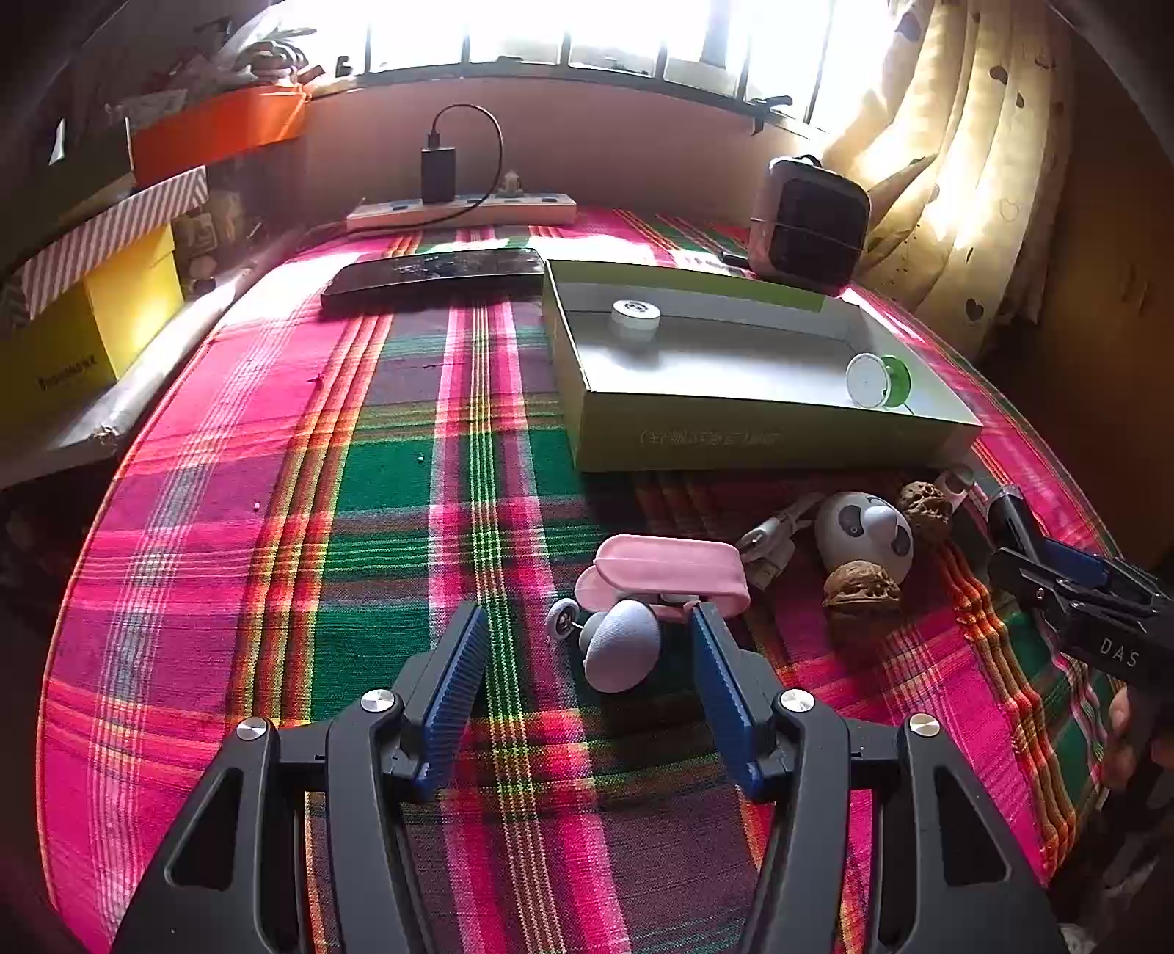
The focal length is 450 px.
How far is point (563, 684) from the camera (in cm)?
11.8
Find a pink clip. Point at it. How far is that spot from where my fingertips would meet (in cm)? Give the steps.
Where the fingertips would meet: pixel (585, 615), depth ≈ 13.1 cm
Pink clip: pixel (666, 574), depth ≈ 11.9 cm
Forward = object depth - fingertip depth = 11.9 - 13.1 = -1.2 cm
Right of the fingertips ≈ 2.2 cm
Down from the fingertips ≈ -1.4 cm
Total distance = √(forward² + right² + down²) = √((-1.2)² + 2.2² + (-1.4)²) = 2.9 cm
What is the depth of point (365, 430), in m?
0.177
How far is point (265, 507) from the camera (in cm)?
14.3
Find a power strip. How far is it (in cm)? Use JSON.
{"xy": [536, 207], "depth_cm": 41.8}
